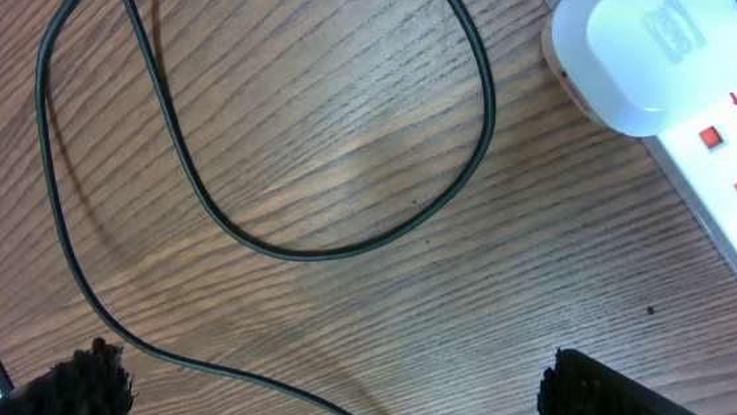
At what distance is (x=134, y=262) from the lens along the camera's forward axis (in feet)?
0.838

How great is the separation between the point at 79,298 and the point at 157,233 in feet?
0.289

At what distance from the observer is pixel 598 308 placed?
0.663 ft

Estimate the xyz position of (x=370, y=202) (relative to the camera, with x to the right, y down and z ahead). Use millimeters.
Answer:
(1, -2, 212)

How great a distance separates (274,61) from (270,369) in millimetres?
176

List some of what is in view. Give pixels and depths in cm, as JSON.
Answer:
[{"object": "white plug block", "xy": [633, 48], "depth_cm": 12.0}, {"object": "socket", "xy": [725, 194], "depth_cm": 15.7}]

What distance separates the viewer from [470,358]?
8.79 inches

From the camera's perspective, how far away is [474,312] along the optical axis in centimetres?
21.6

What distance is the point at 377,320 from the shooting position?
22.9 centimetres

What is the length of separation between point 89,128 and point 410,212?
188mm

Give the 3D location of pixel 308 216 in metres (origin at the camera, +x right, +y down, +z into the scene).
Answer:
(-0.031, 0.005, 0.221)

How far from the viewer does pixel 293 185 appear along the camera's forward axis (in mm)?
218

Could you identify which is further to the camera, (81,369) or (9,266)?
(9,266)

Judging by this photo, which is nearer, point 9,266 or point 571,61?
point 571,61

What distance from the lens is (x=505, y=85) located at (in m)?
0.185

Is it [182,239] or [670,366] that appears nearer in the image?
[670,366]

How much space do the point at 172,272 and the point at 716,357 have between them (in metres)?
0.279

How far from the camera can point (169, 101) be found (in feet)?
0.720
